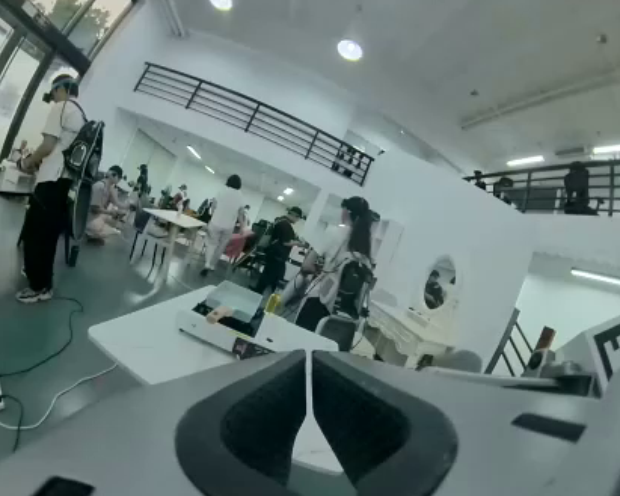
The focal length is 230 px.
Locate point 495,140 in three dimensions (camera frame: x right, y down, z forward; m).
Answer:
(4.733, -2.694, 4.565)

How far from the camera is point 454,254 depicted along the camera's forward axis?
7.567ft

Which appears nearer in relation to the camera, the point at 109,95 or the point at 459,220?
the point at 459,220

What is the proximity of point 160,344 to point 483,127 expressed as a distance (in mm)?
6863

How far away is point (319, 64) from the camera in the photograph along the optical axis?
166.71 inches

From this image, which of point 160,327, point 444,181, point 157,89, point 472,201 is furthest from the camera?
point 157,89

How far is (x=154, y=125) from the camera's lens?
4.071 m

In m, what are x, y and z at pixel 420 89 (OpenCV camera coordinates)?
(2.519, -3.576, 4.266)

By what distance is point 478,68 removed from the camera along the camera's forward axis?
3188 mm

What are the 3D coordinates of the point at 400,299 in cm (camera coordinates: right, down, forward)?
(116.7, 66.4, 280.5)

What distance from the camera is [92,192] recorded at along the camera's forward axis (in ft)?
6.711

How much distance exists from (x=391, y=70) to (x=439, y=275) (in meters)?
4.454

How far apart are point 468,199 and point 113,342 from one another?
314.7 centimetres

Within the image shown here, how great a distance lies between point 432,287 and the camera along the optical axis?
243.3 centimetres

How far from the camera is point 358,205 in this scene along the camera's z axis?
1.491 m

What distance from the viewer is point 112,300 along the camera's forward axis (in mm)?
1636

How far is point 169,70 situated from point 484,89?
6.719m

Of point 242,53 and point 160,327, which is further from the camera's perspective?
point 242,53

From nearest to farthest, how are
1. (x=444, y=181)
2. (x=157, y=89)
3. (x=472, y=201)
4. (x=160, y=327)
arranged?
(x=160, y=327), (x=472, y=201), (x=444, y=181), (x=157, y=89)

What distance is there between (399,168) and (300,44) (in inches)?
131.83

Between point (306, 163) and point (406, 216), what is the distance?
8.257 ft

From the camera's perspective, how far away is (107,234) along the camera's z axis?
8.128 ft

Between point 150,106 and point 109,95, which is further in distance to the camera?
point 150,106
